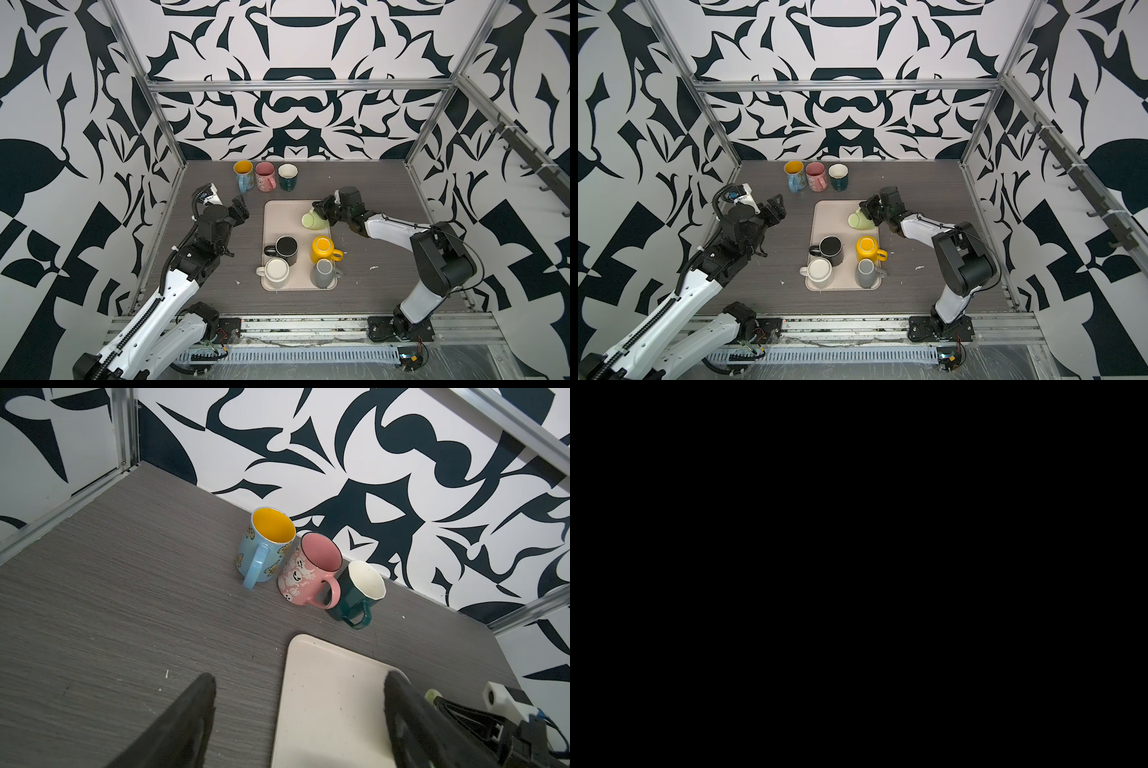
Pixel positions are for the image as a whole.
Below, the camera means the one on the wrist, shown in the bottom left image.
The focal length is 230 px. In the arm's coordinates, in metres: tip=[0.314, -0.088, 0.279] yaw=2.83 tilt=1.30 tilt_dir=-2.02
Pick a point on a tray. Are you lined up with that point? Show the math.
Tray: at (333, 696)
Going straight down, the gripper lands at: (194, 765)
Error right in the picture ≈ 0.195 m
Error up in the picture ≈ 0.087 m
Picture right, in the arm's axes = (cos(yaw), sin(yaw)) = (cos(2.83), sin(2.83)) = (-0.952, 0.307)
Picture up, in the arm's axes = (-sin(yaw), cos(yaw)) = (-0.307, -0.952)
Move = error right × picture right + error up × picture up = 0.195 × (-0.952, 0.307) + 0.087 × (-0.307, -0.952) = (-0.212, -0.023) m
New position = tip + move = (0.314, -0.088) + (-0.212, -0.023) = (0.102, -0.111) m
Distance to move = √((-0.212)² + (-0.023)²) = 0.213 m
Lined up (within 0.02 m)? 0.213 ≥ 0.02, so no
